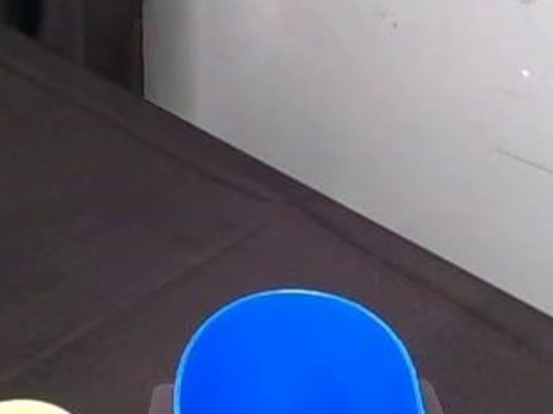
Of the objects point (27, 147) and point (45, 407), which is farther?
point (27, 147)

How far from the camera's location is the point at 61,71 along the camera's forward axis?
2.382 ft

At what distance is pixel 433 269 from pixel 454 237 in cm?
34.2

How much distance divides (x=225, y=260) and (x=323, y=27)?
446mm

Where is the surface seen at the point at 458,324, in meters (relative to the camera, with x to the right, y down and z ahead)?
(0.114, 0.074, 0.446)

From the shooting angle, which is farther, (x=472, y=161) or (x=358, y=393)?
(x=472, y=161)

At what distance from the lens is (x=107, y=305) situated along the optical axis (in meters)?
0.443

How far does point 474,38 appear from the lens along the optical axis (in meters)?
0.705

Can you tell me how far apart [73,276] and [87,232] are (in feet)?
0.164

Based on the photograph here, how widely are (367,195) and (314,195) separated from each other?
0.346m

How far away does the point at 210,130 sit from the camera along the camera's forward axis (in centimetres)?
107.7

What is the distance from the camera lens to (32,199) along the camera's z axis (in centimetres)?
53.3

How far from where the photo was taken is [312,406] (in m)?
0.189

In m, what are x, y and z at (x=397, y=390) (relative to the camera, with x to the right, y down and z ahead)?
(0.029, 0.044, 0.170)

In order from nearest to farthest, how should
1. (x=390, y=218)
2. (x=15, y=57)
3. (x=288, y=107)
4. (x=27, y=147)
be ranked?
(x=27, y=147) < (x=15, y=57) < (x=390, y=218) < (x=288, y=107)

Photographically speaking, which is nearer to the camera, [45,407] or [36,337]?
[45,407]

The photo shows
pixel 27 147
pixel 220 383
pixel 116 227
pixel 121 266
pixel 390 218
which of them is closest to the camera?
pixel 220 383

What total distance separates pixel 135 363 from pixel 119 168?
21.7 cm

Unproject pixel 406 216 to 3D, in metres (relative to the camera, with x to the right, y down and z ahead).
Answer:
(0.158, 0.012, 0.858)

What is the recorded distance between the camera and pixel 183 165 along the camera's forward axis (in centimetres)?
58.4

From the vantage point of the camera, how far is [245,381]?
18.5 centimetres

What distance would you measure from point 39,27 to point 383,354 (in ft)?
2.935

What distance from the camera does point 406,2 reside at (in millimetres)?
743
